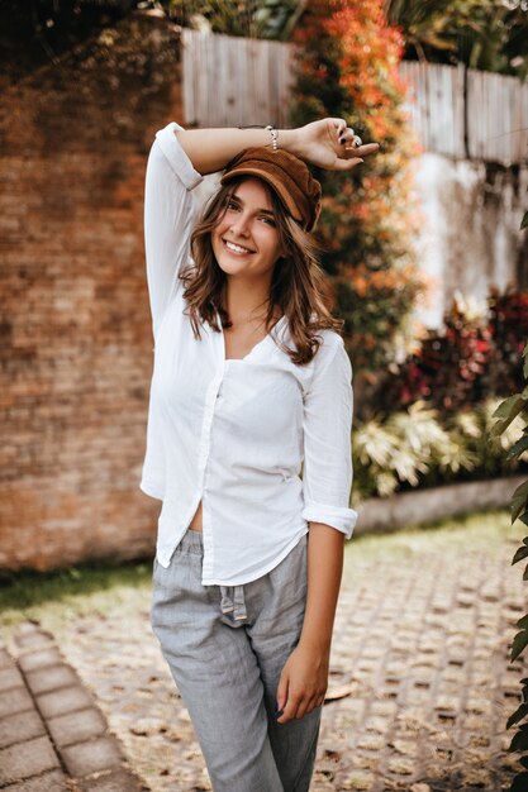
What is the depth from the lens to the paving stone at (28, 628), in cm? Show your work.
Edges: (17, 633), (40, 628)
True size across the view ≈ 15.3 cm
Apparent size = √((40 − 17)² + (633 − 628)²) = 24 px
Focal length ≈ 720 px
Depth = focal length × true size ÷ apparent size = 720 × 15.3 ÷ 24 = 459.0 cm
